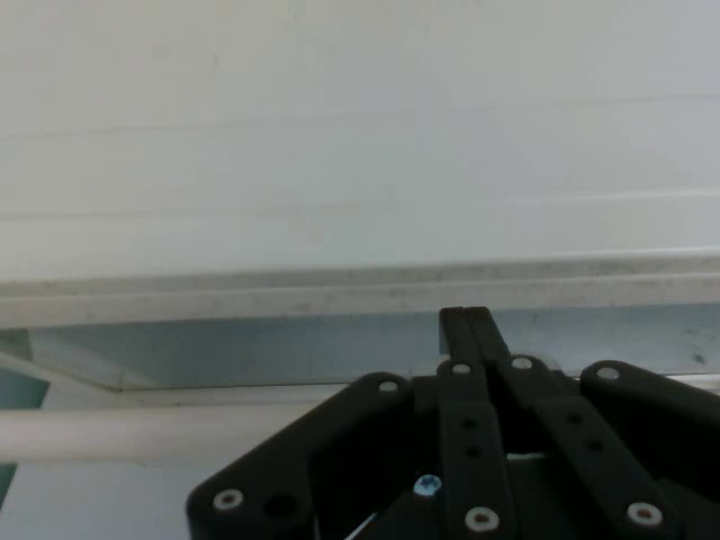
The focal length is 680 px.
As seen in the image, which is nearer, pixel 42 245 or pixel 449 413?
pixel 449 413

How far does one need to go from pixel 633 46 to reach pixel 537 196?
6.1 cm

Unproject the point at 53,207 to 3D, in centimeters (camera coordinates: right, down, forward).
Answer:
(-9.6, -1.9, 21.4)

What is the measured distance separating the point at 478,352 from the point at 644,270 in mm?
69

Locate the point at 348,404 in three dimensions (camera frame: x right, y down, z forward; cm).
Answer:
(-0.2, 2.7, 13.5)

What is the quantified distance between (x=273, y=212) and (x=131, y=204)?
1.78 inches

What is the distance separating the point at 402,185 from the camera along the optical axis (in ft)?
0.678

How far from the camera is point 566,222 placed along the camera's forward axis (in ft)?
0.650

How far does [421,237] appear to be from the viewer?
0.200 m

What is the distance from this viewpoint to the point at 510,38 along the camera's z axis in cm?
22.1

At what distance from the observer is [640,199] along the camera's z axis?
199 millimetres

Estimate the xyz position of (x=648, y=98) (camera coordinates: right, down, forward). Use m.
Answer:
(0.088, -0.052, 0.209)

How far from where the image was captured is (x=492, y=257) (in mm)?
196

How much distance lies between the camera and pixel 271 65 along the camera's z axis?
225 mm

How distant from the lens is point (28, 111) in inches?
8.97

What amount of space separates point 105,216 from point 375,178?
84mm

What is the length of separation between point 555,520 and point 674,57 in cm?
16.5

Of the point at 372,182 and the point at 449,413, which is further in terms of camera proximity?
the point at 372,182

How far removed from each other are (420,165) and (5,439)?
0.515ft

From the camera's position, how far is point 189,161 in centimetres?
21.5

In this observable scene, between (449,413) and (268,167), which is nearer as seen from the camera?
(449,413)
